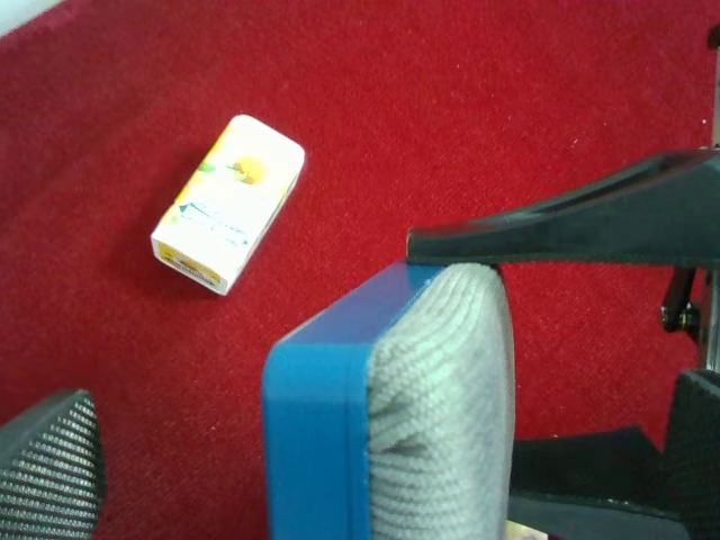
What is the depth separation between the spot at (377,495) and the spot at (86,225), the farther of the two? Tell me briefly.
About 26.9 cm further away.
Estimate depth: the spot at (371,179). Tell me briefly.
The depth is 39.9 cm.
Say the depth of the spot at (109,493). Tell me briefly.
I'd estimate 32.1 cm.
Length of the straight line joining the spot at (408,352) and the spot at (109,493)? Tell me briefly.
Close to 28.0 cm.
